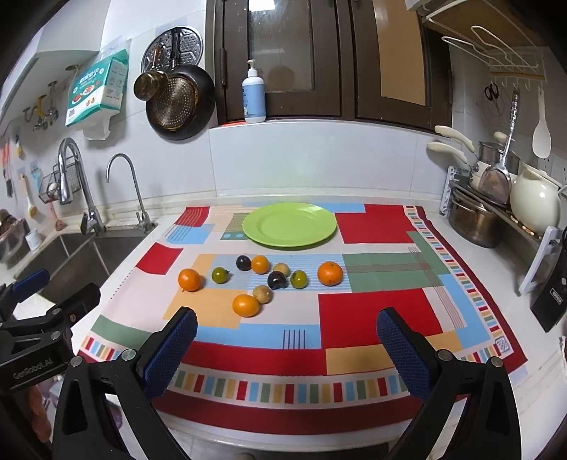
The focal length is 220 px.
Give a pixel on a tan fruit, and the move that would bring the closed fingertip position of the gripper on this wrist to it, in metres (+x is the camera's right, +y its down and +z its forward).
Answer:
(262, 294), offset (-0.035, 0.037, 0.180)

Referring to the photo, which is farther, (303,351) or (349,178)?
(349,178)

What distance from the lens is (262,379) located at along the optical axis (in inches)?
8.44

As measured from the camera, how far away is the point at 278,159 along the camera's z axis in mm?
555

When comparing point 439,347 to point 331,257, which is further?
point 331,257

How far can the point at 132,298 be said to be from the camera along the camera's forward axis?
1.042 feet

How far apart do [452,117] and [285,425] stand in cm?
88.1

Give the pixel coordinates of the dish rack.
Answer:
[496, 212]

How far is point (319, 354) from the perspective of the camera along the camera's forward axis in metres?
0.242

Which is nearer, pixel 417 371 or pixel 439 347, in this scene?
pixel 417 371

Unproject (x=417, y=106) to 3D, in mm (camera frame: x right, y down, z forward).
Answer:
(407, -424, 485)

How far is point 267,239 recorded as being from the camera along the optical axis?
0.454 metres

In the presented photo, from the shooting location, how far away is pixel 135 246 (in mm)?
570

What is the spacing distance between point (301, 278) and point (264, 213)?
0.271 m

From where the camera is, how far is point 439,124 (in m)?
0.502

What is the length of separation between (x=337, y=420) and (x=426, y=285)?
0.278 m

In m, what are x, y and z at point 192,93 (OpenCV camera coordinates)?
(-0.236, -0.378, 0.415)

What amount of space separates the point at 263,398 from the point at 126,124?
2.591 ft

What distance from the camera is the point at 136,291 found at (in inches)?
13.10
